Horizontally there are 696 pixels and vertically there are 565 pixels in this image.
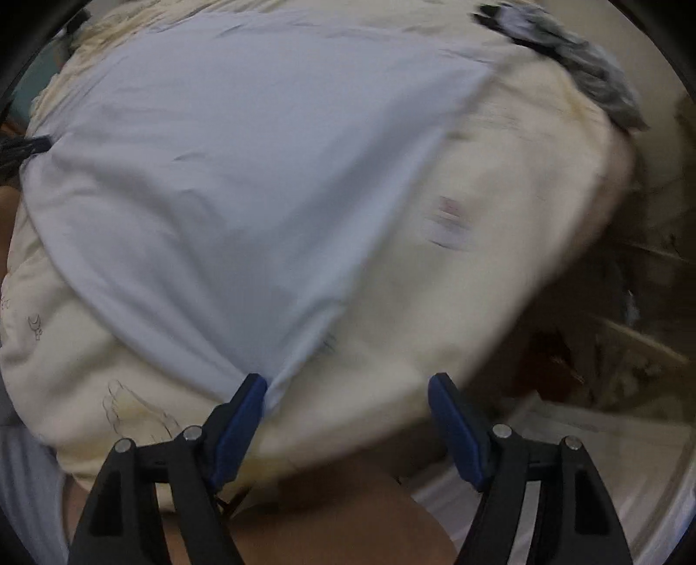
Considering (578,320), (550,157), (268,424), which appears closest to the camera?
(268,424)

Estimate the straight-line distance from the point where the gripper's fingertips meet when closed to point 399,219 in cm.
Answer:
8.3

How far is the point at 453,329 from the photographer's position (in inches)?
4.86

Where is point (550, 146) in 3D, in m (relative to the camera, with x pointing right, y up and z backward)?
(0.173, 0.135, -0.149)

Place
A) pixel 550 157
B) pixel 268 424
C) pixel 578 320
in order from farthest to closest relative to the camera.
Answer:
pixel 578 320 > pixel 550 157 > pixel 268 424

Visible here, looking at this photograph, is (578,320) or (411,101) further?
(578,320)

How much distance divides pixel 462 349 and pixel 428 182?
0.092 m

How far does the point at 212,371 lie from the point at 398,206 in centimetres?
12.3

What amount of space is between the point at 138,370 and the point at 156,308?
36 millimetres

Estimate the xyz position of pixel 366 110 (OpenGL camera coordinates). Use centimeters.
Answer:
(1.1, 12.0, -13.4)

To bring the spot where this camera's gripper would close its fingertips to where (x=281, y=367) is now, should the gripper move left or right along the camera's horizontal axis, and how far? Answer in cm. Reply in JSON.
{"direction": "left", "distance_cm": 3.2}

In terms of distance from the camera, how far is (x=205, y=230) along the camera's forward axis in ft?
0.389

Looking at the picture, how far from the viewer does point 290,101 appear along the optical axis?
135 mm

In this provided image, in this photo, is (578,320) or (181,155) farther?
(578,320)

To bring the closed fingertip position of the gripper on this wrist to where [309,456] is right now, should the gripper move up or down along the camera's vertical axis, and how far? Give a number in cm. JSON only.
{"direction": "down", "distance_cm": 3.5}

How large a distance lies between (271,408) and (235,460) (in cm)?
3.9

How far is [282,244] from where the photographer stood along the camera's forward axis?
0.122m

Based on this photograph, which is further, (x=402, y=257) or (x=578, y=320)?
(x=578, y=320)

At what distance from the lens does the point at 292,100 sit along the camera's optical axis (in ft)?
0.442

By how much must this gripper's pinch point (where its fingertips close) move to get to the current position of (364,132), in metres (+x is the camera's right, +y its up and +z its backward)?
(0.008, 0.135, -0.002)

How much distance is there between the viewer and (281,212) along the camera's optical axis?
122 mm

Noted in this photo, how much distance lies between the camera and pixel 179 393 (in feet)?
0.356

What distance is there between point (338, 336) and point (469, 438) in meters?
0.072

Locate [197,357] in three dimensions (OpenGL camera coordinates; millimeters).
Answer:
(-73, -26, -112)

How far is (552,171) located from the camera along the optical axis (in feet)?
0.475

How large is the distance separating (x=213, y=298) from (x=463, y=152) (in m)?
0.168

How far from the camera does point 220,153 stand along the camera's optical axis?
0.126 meters
